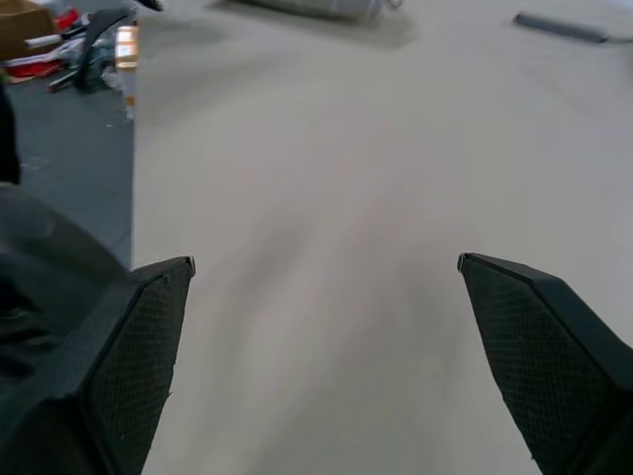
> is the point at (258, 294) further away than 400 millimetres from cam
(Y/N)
N
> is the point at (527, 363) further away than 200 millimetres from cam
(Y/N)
N
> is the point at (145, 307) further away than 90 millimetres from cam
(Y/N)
N
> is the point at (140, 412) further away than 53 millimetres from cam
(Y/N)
Y
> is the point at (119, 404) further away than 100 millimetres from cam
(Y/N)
N
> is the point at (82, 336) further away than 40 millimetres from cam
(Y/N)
Y
